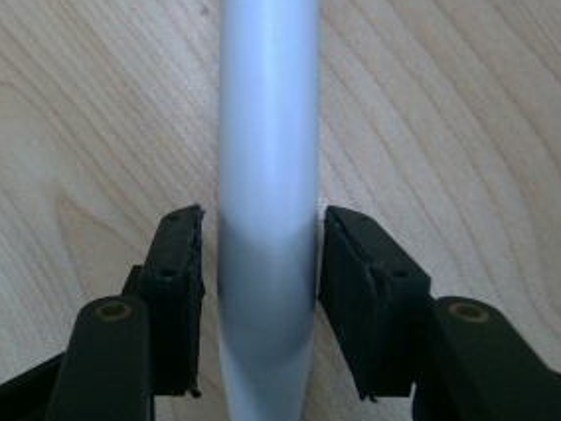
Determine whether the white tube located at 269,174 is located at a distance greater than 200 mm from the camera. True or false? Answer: False.
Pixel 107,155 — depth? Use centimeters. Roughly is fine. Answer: 12
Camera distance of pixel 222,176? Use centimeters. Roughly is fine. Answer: 9
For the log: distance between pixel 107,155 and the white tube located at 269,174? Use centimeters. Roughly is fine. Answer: 6
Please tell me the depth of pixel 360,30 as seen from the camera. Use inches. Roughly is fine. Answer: 5
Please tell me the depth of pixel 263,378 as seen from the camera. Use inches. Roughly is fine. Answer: 3
